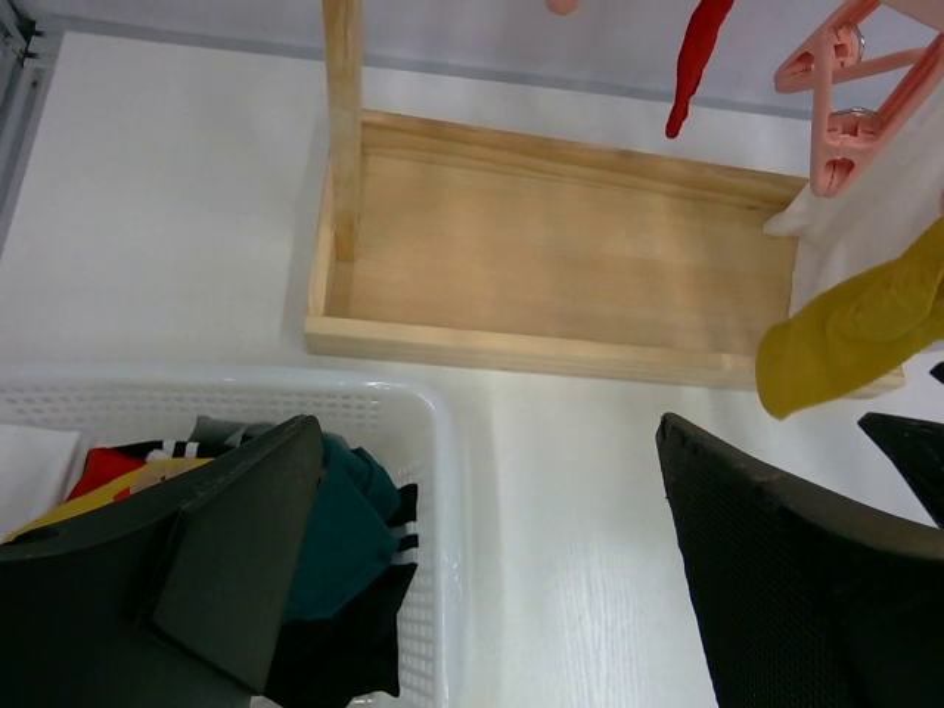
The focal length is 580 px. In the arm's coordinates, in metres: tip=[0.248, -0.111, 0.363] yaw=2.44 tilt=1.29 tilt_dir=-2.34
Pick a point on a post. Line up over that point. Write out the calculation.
Post: at (345, 227)
Where the gripper would land: (403, 539)
Error right in the picture ≈ -0.063 m
Error up in the picture ≈ 0.253 m
Picture right, in the arm's axes = (cos(yaw), sin(yaw)) = (cos(2.44), sin(2.44)) = (-0.764, 0.645)
Picture up, in the arm's axes = (-sin(yaw), cos(yaw)) = (-0.645, -0.764)
Move = error right × picture right + error up × picture up = -0.063 × (-0.764, 0.645) + 0.253 × (-0.645, -0.764) = (-0.115, -0.234) m
Goal = tip + move = (0.248, -0.111) + (-0.115, -0.234) = (0.133, -0.345) m
Length of the move = √((-0.115)² + (-0.234)²) = 0.261 m
Lined up before the move (within 0.02 m)? 0.261 ≥ 0.02, so no
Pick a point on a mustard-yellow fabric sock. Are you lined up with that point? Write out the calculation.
Mustard-yellow fabric sock: at (870, 323)
Where the gripper would land: (403, 539)
Error right in the picture ≈ 0.270 m
Error up in the picture ≈ 0.118 m
Picture right, in the arm's axes = (cos(yaw), sin(yaw)) = (cos(2.44), sin(2.44)) = (-0.764, 0.645)
Picture up, in the arm's axes = (-sin(yaw), cos(yaw)) = (-0.645, -0.764)
Move = error right × picture right + error up × picture up = 0.270 × (-0.764, 0.645) + 0.118 × (-0.645, -0.764) = (-0.282, 0.084) m
Goal = tip + move = (0.248, -0.111) + (-0.282, 0.084) = (-0.034, -0.027) m
Length of the move = √((-0.282)² + 0.084²) = 0.294 m
Lined up (within 0.02 m)? 0.294 ≥ 0.02, so no
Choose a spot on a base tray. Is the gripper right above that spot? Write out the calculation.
Base tray: at (516, 251)
Where the gripper would land: (403, 539)
Error right in the picture ≈ 0.101 m
Error up in the picture ≈ 0.286 m
Picture right, in the arm's axes = (cos(yaw), sin(yaw)) = (cos(2.44), sin(2.44)) = (-0.764, 0.645)
Picture up, in the arm's axes = (-sin(yaw), cos(yaw)) = (-0.645, -0.764)
Move = error right × picture right + error up × picture up = 0.101 × (-0.764, 0.645) + 0.286 × (-0.645, -0.764) = (-0.262, -0.153) m
Goal = tip + move = (0.248, -0.111) + (-0.262, -0.153) = (-0.014, -0.264) m
Length of the move = √((-0.262)² + (-0.153)²) = 0.303 m
Lined up (within 0.02 m)? 0.303 ≥ 0.02, so no
